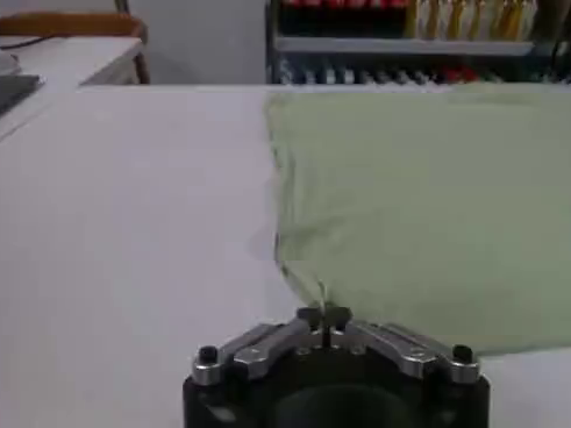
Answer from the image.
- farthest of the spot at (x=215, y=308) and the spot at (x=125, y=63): The spot at (x=125, y=63).
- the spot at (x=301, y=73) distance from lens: 146.3 cm.
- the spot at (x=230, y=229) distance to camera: 31.5 cm.
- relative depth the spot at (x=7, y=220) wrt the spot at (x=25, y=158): -9.3 cm.
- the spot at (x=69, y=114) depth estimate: 52.5 cm.
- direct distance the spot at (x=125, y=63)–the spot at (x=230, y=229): 70.4 cm.
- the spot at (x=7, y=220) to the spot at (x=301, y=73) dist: 129.2 cm.
